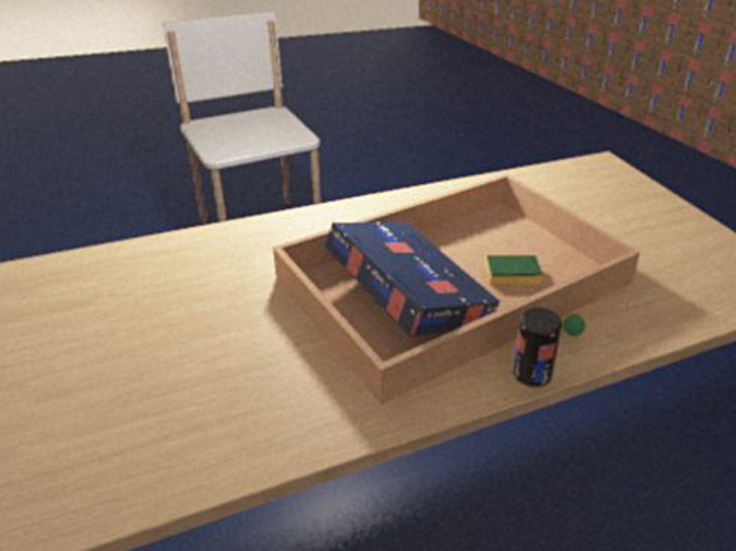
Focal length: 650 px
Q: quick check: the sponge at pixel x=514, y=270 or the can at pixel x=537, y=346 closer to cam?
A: the can
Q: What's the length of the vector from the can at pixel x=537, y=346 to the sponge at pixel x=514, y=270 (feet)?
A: 1.0 feet
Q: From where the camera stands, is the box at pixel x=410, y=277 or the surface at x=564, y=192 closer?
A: the box at pixel x=410, y=277
